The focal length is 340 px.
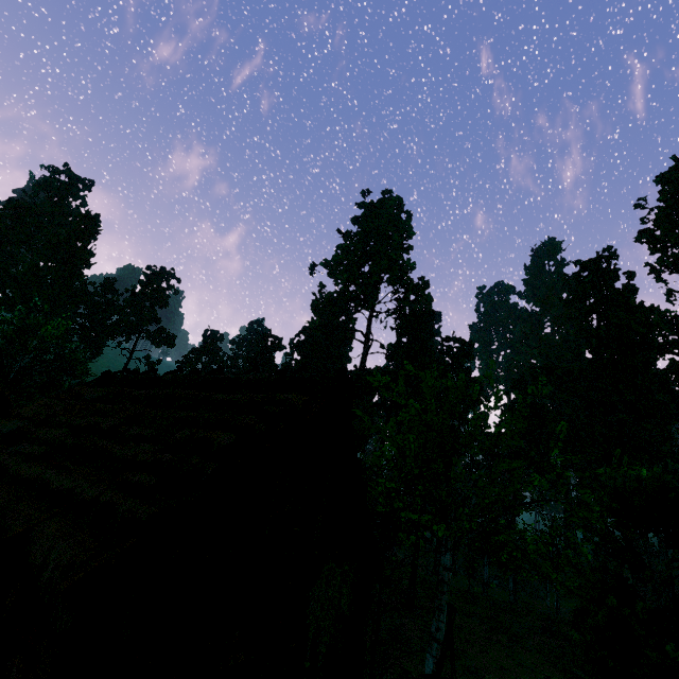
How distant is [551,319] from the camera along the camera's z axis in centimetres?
7131

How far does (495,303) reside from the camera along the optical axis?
262ft

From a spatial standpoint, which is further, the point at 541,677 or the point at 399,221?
the point at 399,221

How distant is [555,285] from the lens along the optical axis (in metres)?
71.2

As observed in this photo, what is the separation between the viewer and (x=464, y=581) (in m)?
38.8

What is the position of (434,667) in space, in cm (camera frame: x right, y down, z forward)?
(259, 895, 925)

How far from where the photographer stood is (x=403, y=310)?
52781 mm

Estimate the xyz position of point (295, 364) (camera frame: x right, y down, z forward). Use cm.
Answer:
(-791, 448, 6097)

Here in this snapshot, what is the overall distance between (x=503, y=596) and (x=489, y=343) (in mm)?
49979

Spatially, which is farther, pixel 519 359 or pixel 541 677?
pixel 519 359

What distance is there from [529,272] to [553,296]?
29.7ft

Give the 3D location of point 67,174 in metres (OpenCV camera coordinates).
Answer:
(-48.87, -29.63, 60.97)

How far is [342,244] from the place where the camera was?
5497cm

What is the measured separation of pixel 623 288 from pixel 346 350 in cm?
4042

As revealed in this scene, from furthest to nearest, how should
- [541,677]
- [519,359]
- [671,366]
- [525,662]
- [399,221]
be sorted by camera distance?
[519,359]
[399,221]
[671,366]
[525,662]
[541,677]

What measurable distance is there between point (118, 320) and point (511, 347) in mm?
74019

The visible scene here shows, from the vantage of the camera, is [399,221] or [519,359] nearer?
[399,221]

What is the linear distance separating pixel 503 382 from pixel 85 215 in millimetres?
81146

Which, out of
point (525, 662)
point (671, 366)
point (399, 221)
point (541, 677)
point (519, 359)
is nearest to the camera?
point (541, 677)

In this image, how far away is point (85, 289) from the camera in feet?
180

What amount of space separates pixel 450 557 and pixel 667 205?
4422cm

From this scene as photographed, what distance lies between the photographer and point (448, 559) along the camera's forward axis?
1034cm

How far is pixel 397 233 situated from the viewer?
1932 inches
